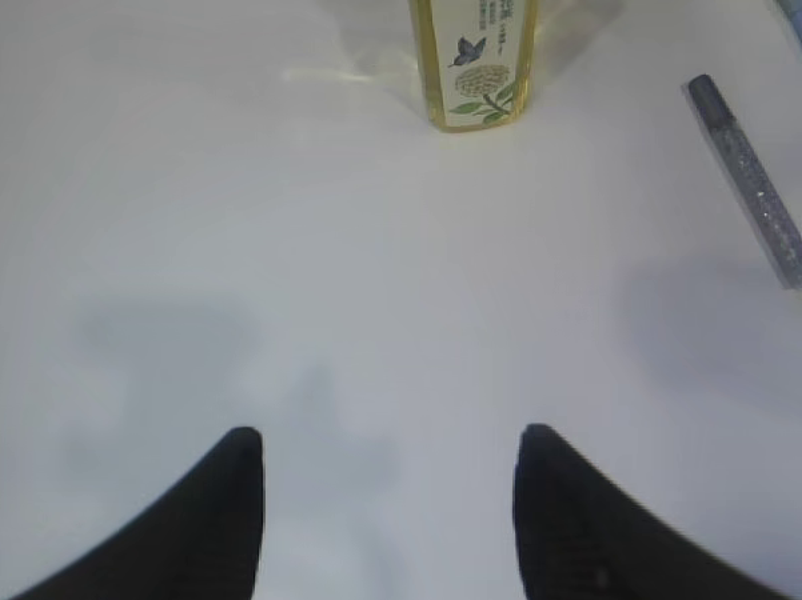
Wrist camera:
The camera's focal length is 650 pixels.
- Which direction, left or right, aligns the end effector with the silver glue?
- right
- would 150 mm of forward travel leave the gripper short of the silver glue
- yes
